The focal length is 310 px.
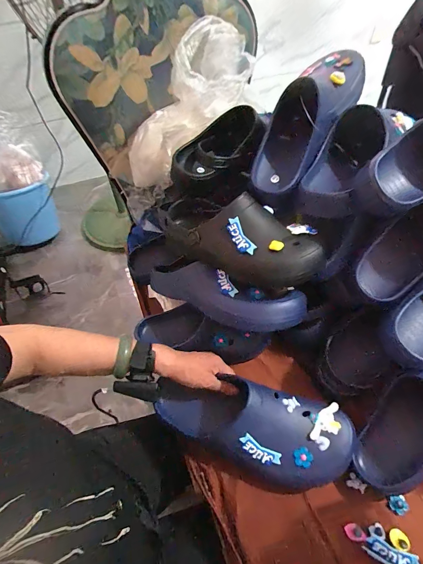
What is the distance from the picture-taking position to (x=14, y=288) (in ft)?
4.439

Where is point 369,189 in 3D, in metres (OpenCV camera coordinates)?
(0.219, -0.128, 0.434)

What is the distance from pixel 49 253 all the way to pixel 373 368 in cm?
163.8

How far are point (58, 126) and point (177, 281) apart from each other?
1653 millimetres

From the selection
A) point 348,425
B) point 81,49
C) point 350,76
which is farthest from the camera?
point 81,49

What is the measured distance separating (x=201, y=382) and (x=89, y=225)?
4.986 ft

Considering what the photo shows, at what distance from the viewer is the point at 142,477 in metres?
0.528

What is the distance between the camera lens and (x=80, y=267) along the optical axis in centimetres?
157.3

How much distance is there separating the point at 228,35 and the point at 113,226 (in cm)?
127.3

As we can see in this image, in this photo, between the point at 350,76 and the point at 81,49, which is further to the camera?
the point at 81,49

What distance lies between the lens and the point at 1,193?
1403 millimetres

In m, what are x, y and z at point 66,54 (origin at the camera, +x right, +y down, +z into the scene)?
(-0.266, -0.416, 0.574)

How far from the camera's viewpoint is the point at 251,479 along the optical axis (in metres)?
0.465

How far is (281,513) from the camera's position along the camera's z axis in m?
0.473

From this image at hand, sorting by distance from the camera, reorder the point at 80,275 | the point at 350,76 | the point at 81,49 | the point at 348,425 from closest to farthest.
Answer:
the point at 348,425
the point at 350,76
the point at 81,49
the point at 80,275

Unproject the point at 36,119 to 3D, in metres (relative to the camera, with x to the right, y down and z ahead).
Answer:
(-0.914, -0.846, 1.636)

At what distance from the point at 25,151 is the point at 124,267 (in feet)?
2.304

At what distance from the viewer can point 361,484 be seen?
1.512 ft

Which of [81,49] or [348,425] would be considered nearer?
[348,425]

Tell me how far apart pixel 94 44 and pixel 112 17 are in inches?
2.23

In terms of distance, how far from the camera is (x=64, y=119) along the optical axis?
1717 millimetres

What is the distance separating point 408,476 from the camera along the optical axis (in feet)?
1.348

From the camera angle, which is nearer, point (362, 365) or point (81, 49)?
point (362, 365)
